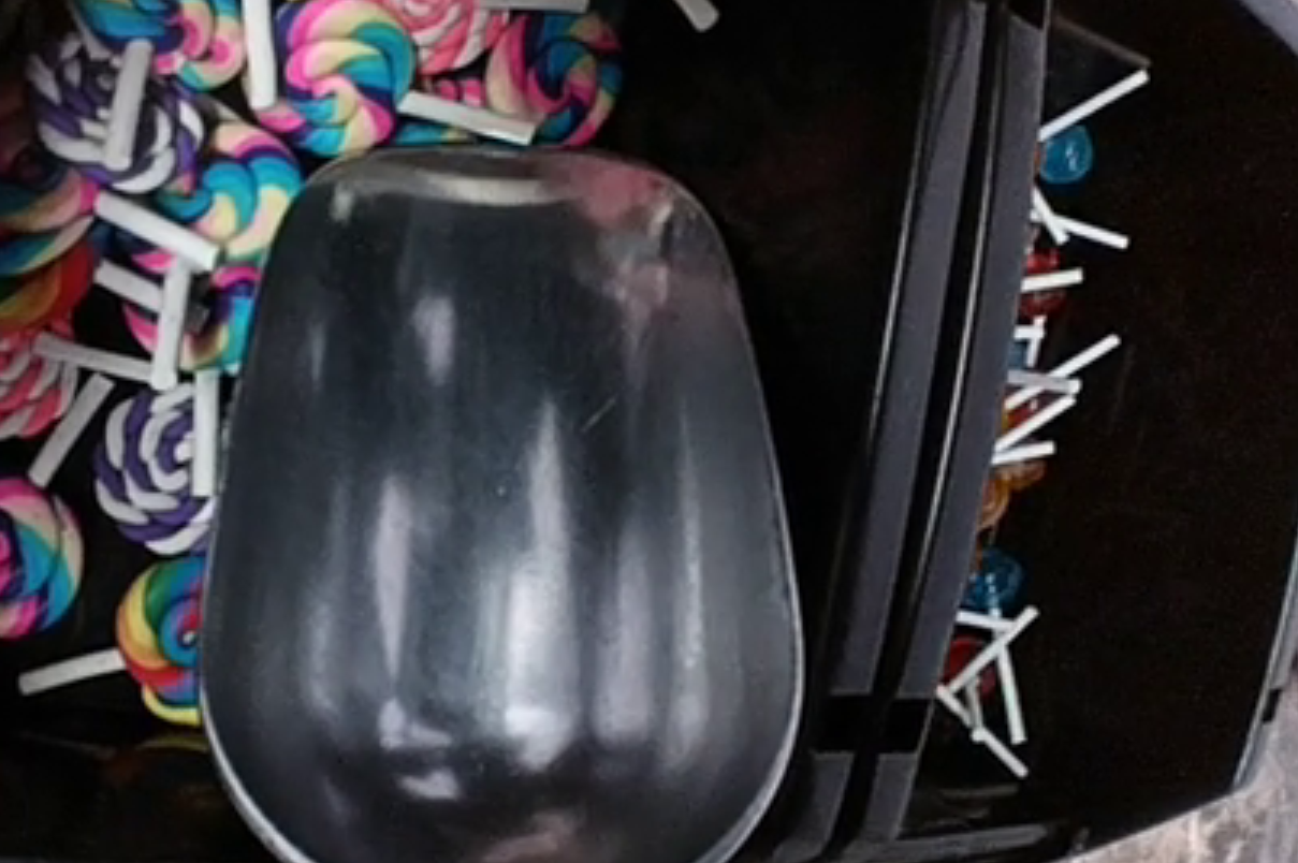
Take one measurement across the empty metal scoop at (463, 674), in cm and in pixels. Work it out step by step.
Physical size ≈ 5.8 cm
Edges: (204, 674), (800, 674)
Size in pixels = 800 - 204 = 596 px
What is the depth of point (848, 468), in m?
0.115
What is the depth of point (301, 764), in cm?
9.2
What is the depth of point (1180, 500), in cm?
19.2
